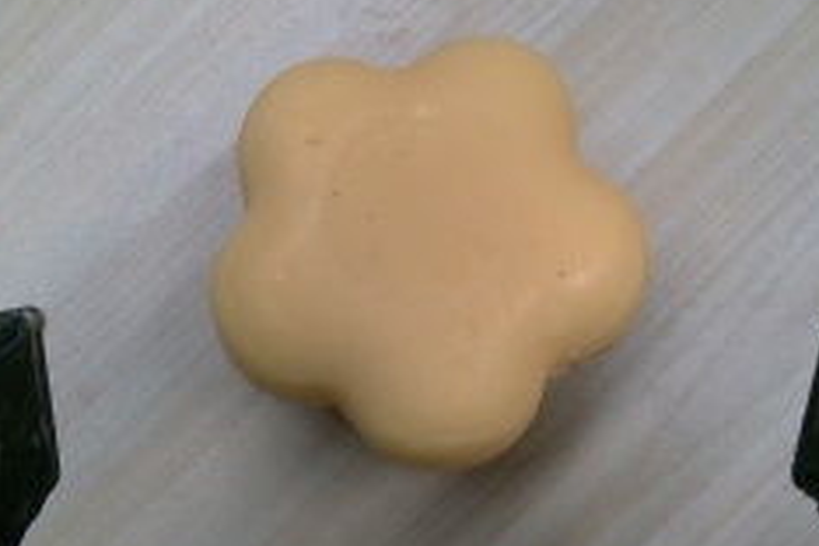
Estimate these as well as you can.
Q1. Is the orange flower-shaped soap small enough across to fit a 39 mm opening? Return JSON.
A1. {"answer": false}

Q2. What is the depth value of the orange flower-shaped soap in mm? Return JSON.
A2. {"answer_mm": 103}

